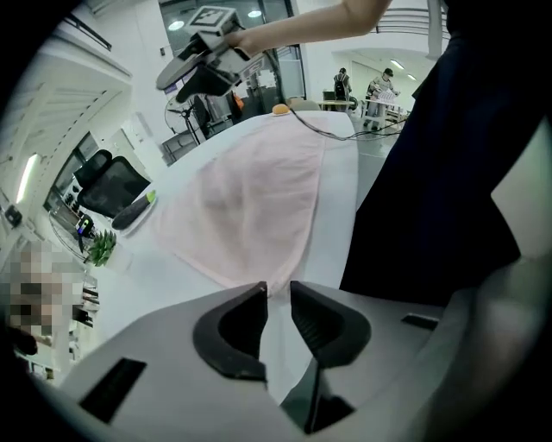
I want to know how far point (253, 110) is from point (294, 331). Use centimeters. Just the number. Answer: 406.5
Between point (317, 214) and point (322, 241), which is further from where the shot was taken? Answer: point (317, 214)
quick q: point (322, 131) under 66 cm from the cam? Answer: yes
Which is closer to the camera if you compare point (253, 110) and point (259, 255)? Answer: point (259, 255)
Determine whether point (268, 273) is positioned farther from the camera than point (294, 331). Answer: yes
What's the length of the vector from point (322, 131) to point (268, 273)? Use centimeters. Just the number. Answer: 44.2
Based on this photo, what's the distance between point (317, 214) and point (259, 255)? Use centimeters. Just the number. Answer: 8.8
